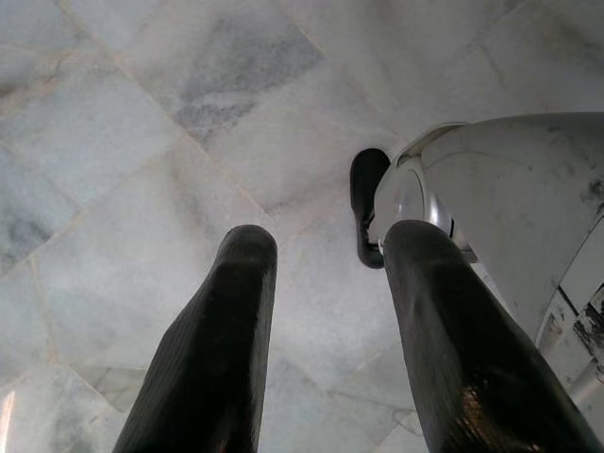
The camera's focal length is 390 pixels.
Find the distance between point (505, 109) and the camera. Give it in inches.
23.3
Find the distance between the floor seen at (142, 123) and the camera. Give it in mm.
613
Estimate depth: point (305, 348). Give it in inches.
25.5
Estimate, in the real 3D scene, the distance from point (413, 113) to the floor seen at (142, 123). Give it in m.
0.429
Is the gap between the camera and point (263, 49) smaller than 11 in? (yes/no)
no
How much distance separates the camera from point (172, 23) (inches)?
23.4
